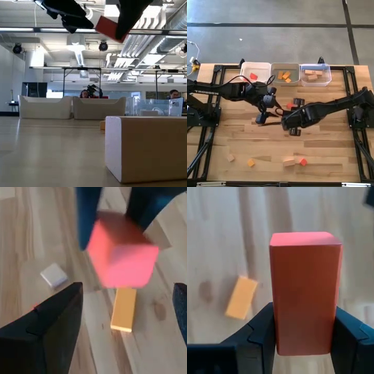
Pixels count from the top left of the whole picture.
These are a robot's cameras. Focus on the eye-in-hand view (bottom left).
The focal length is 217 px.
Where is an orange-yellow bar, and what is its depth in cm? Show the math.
Position in the image: (124, 309)
Opposite edges: (113, 307), (134, 311)
Size in pixels = √((134 − 113)² + (311 − 307)²) = 21 px
Real size ≈ 3.0 cm
Depth = focal length × real size / size in pixels = 217 × 3.0 / 21 = 31.0 cm
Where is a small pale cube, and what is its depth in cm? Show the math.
Position in the image: (54, 275)
Opposite edges: (47, 283), (63, 270)
Size in pixels = √((63 − 47)² + (283 − 270)²) = 21 px
Real size ≈ 3.1 cm
Depth = focal length × real size / size in pixels = 217 × 3.1 / 21 = 32.0 cm
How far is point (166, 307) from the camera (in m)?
0.320
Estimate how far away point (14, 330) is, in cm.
6.0
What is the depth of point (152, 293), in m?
0.332
